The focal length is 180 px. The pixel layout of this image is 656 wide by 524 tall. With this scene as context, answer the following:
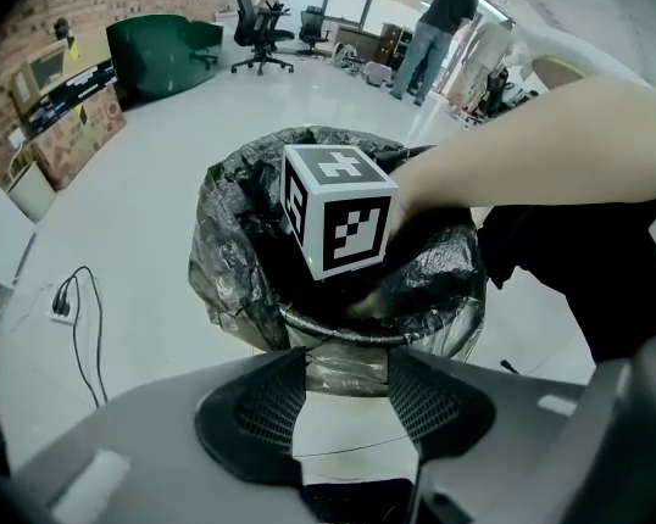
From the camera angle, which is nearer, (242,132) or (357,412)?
(357,412)

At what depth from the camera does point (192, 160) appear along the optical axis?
59.0 centimetres

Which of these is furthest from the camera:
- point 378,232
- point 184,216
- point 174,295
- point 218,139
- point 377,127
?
point 377,127

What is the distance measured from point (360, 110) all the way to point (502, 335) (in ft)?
5.030

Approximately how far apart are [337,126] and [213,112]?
0.742 meters

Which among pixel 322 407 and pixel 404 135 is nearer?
pixel 322 407

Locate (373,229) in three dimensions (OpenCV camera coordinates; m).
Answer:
(0.033, -0.024, 0.131)

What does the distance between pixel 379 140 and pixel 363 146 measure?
0.087 feet

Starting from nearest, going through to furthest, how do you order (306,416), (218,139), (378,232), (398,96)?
(378,232)
(306,416)
(218,139)
(398,96)

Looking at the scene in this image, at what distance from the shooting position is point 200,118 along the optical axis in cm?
77.1

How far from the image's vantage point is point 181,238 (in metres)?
0.434

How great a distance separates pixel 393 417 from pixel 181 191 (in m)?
0.870

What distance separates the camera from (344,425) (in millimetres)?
296

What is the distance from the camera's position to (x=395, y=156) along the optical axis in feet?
0.687

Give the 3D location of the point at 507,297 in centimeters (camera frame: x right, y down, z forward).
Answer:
(67.1, 13.8, 50.1)

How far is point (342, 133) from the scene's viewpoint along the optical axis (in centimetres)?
21.2

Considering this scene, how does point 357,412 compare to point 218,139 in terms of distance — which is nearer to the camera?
point 357,412

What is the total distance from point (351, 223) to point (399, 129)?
131.7cm

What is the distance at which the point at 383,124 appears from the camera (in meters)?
1.002

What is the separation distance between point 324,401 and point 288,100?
61.18 inches

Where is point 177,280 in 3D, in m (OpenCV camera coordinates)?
(-0.367, 0.045, 0.383)

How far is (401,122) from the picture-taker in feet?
3.641

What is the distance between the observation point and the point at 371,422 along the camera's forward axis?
0.993ft
